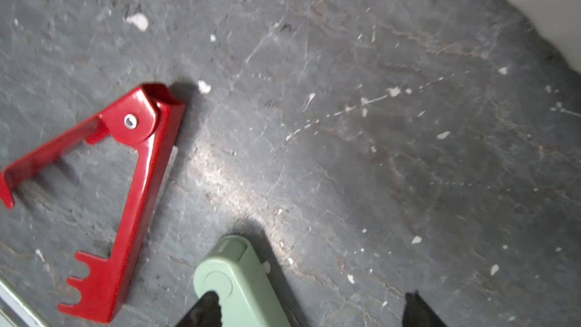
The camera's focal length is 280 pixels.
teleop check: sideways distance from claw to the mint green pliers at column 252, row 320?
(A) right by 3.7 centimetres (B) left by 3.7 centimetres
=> (B) left by 3.7 centimetres
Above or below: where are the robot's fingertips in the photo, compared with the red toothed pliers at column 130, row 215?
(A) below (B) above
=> (A) below
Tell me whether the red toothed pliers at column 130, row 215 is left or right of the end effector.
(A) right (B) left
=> (B) left
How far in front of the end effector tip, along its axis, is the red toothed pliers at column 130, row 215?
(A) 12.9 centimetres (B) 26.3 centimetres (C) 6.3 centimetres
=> (C) 6.3 centimetres
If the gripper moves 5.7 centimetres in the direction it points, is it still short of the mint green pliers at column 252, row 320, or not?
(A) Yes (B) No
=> (B) No
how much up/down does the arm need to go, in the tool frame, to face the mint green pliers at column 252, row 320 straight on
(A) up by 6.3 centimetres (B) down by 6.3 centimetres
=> (B) down by 6.3 centimetres
